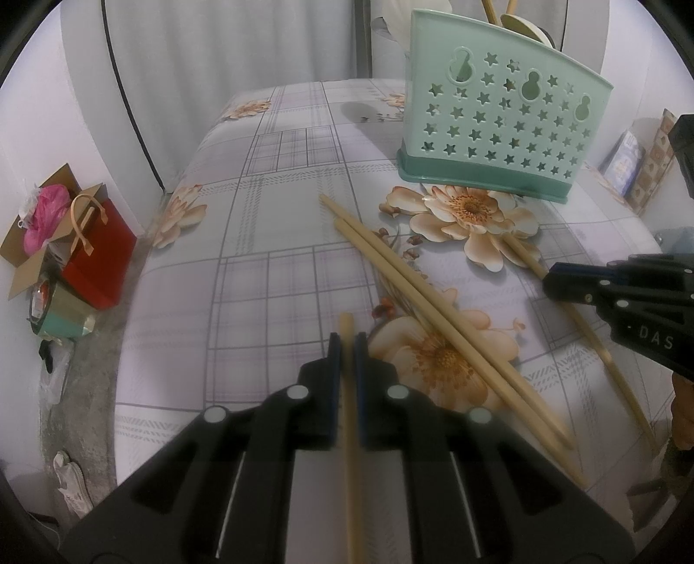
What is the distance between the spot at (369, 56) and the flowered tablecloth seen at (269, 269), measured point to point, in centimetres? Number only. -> 103.5
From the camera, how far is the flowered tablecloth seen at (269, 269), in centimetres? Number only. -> 16.0
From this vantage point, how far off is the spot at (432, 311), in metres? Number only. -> 0.136
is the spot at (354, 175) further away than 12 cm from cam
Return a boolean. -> true
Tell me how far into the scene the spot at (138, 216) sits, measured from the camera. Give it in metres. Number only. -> 0.832
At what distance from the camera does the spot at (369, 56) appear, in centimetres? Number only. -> 75.8
